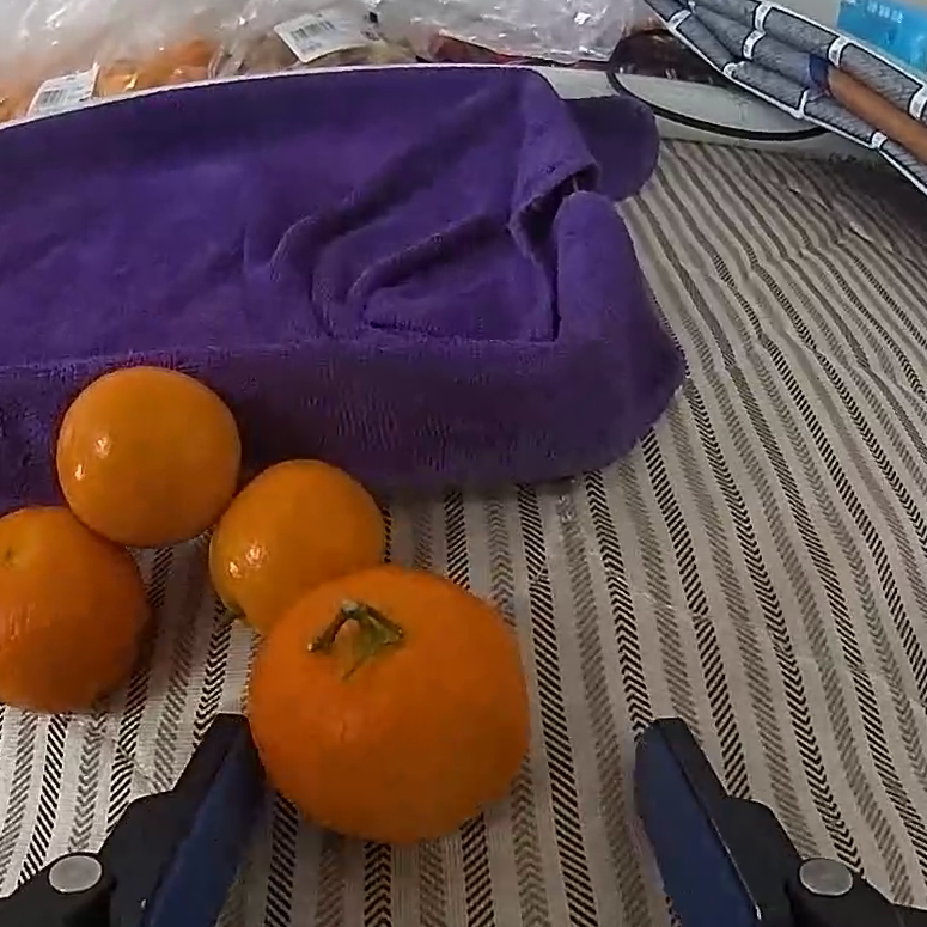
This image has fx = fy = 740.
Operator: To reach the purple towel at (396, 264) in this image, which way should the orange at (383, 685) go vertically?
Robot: up
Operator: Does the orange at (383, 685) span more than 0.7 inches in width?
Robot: yes
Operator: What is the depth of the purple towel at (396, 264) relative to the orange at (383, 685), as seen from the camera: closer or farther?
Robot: farther
